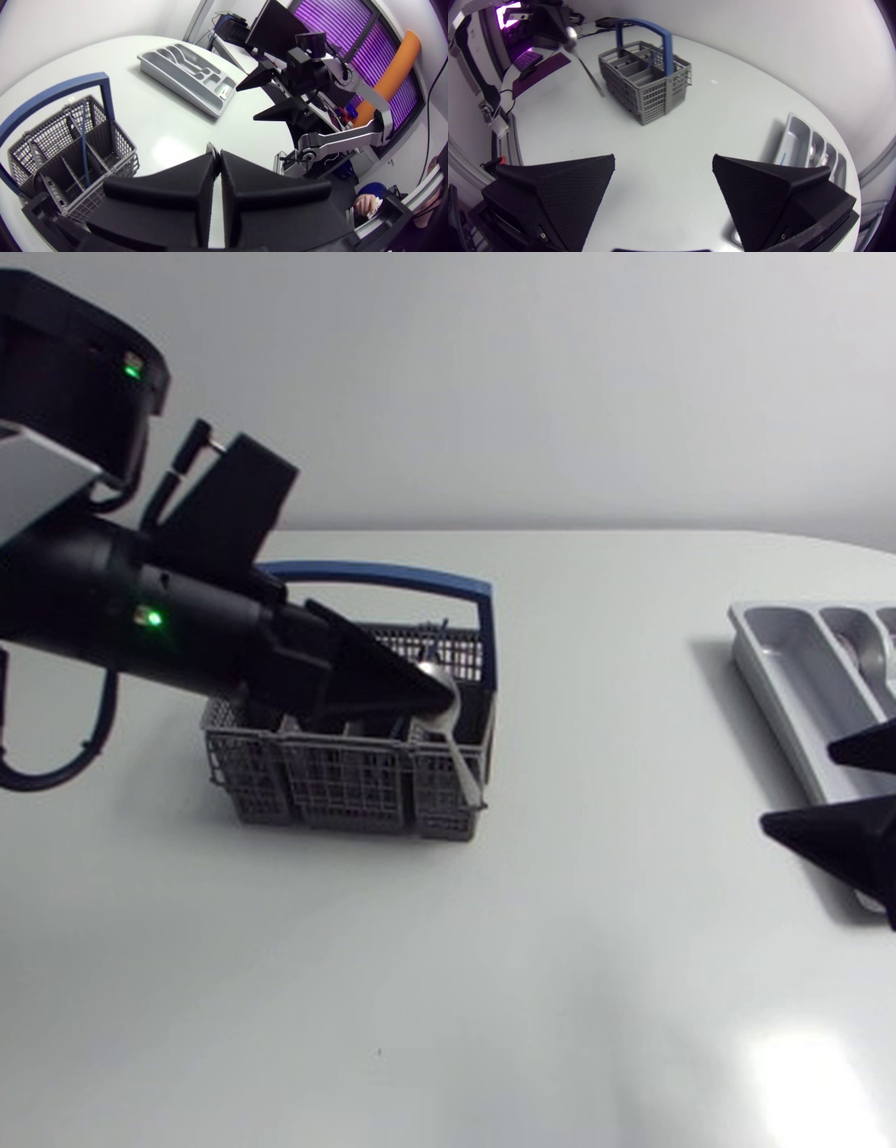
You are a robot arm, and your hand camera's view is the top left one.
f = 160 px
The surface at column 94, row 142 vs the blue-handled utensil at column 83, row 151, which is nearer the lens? the blue-handled utensil at column 83, row 151
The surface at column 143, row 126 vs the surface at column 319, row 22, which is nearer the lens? the surface at column 143, row 126
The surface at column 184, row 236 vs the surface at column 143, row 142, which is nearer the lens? the surface at column 184, row 236
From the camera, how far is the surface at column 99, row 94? 14 inches
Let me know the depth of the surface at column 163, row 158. 14 inches
